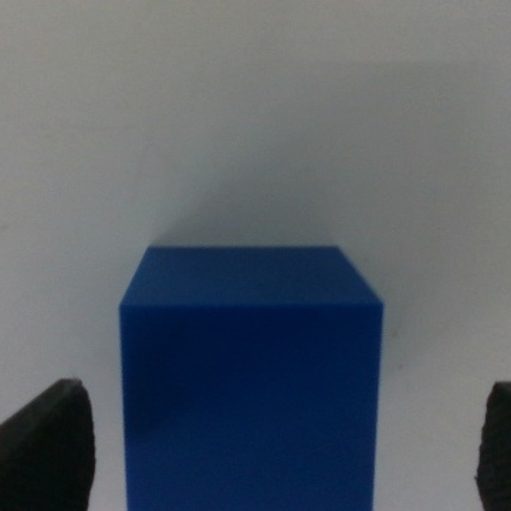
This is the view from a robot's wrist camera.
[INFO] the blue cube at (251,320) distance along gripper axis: 2 centimetres
